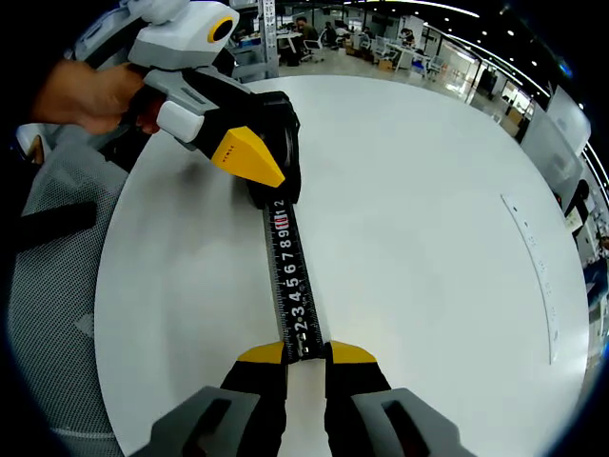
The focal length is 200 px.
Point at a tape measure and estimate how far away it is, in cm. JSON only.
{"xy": [297, 314], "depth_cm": 11.3}
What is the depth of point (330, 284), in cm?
14.8
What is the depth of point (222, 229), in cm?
16.9
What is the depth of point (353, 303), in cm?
14.2
